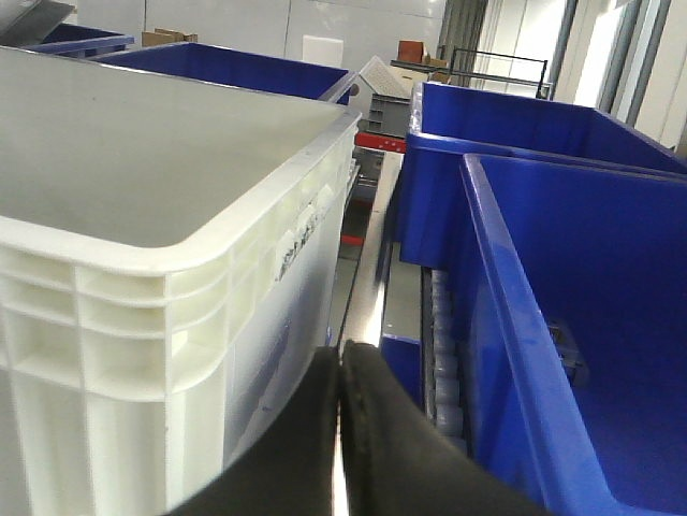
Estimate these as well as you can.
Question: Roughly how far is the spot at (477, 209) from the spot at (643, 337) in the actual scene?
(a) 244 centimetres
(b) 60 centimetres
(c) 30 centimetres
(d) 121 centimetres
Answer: c

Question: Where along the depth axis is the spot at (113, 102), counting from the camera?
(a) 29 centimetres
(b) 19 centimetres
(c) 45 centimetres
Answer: c

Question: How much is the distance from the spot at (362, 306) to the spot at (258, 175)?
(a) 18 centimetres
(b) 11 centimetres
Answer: a

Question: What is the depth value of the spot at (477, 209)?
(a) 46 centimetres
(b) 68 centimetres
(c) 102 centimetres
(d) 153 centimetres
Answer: a

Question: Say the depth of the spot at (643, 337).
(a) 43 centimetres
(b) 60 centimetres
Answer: b

